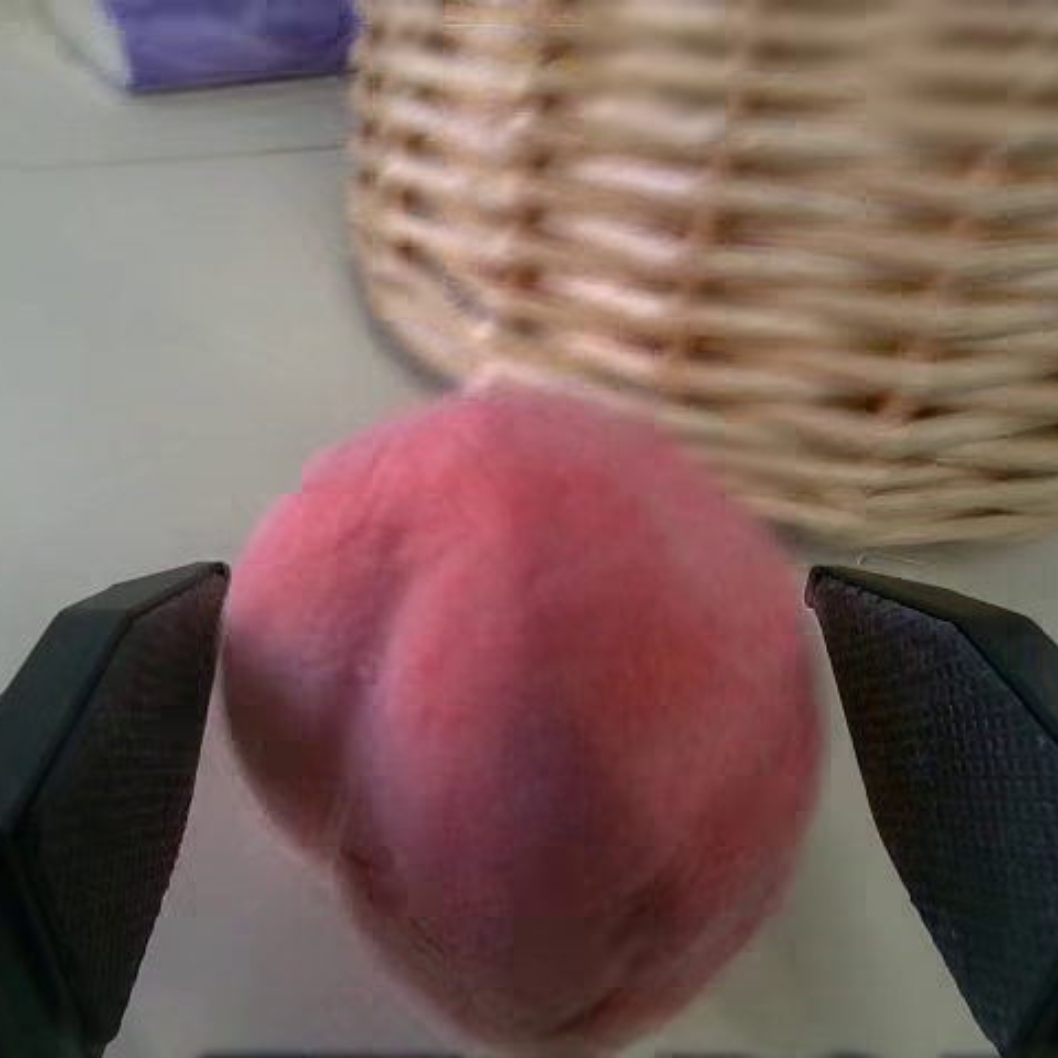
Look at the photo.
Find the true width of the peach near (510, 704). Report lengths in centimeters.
5.6
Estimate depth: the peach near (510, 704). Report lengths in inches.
2.9
